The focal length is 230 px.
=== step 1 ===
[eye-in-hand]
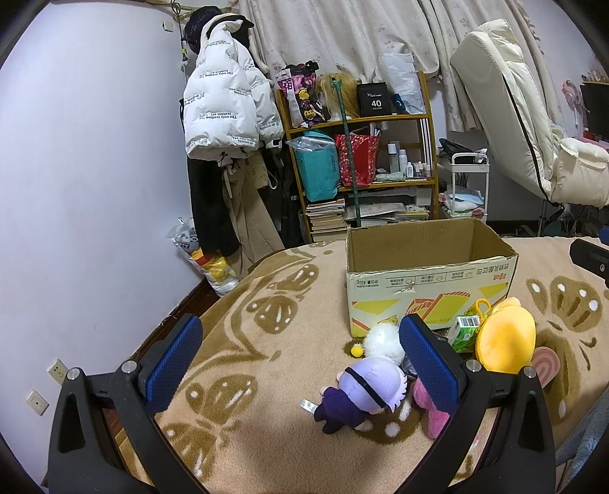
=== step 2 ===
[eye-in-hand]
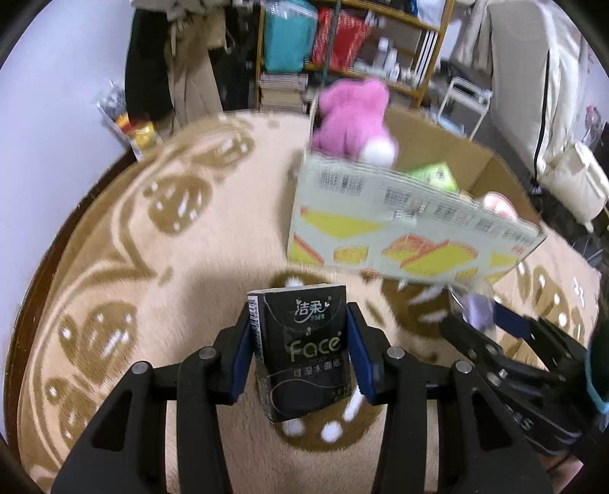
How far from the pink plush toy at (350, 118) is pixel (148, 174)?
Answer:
About 31.0 centimeters
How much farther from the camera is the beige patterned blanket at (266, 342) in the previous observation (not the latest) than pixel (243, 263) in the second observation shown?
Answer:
15.3 centimeters
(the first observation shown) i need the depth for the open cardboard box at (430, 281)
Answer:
About 24.7 centimeters
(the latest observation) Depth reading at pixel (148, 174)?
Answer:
About 29.0 centimeters
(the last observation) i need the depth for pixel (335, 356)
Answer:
About 10.3 centimeters
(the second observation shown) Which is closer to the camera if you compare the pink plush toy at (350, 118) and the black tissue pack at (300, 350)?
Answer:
The black tissue pack
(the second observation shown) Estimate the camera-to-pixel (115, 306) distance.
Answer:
About 17.4 centimeters
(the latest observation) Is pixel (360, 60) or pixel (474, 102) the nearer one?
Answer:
Pixel (474, 102)
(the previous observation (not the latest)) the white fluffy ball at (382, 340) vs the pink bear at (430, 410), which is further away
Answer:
The white fluffy ball
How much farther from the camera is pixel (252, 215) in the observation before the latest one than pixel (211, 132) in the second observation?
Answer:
76.3 centimeters
